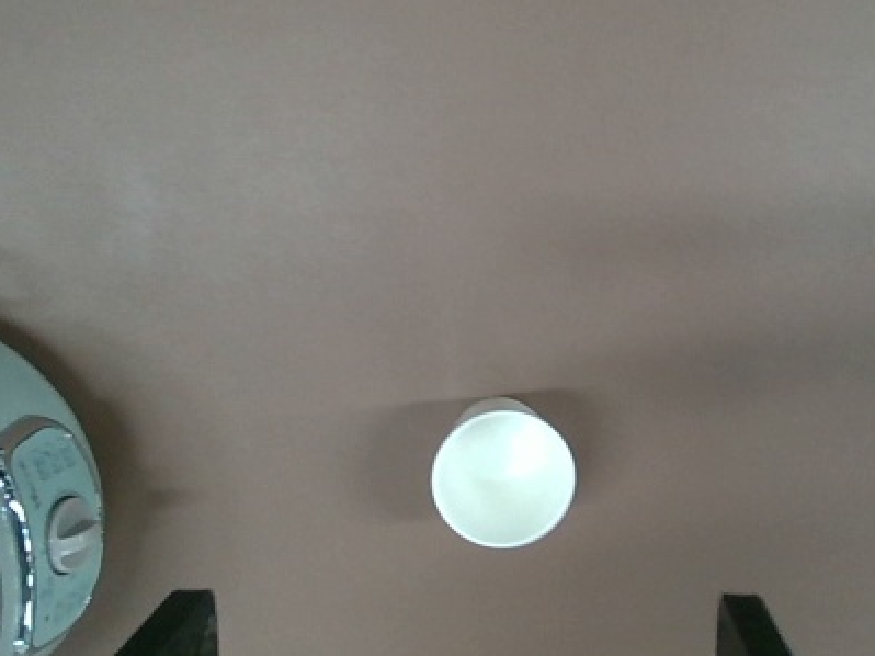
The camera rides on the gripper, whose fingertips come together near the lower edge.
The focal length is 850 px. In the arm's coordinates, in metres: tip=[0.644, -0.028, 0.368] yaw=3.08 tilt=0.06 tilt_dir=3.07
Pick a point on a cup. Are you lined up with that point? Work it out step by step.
Cup: at (505, 468)
Spot straight below the gripper: (466, 366)
Gap right in the picture ≈ 0.023 m
Gap up in the picture ≈ -0.064 m
Picture right, in the arm's axes = (cos(yaw), sin(yaw)) = (cos(3.08), sin(3.08)) = (-0.998, 0.062)
Picture up, in the arm's axes = (-sin(yaw), cos(yaw)) = (-0.062, -0.998)
Move = gap right × picture right + gap up × picture up = 0.023 × (-0.998, 0.062) + (-0.064) × (-0.062, -0.998) = (-0.019, 0.065) m
Target = tip + move = (0.644, -0.028) + (-0.019, 0.065) = (0.625, 0.037) m
Length of the move = √((-0.019)² + 0.065²) = 0.068 m
Lined up (within 0.02 m)? 0.068 ≥ 0.02, so no
